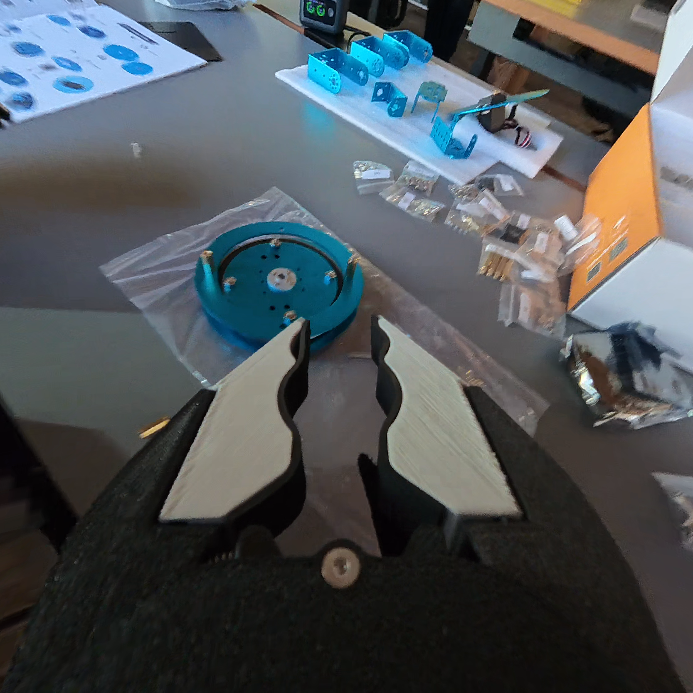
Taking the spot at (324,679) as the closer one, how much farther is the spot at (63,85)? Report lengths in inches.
Depth difference is 13.3 inches.
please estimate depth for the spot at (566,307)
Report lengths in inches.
12.0 inches, roughly.
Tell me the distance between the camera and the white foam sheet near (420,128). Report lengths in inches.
Close to 17.6 inches.
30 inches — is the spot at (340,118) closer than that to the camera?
Yep.
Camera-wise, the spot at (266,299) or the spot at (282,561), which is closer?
The spot at (282,561), I think.
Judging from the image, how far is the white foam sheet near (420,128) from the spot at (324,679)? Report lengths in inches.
It comes to 20.9 inches.
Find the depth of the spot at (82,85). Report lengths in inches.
Its depth is about 15.2 inches.
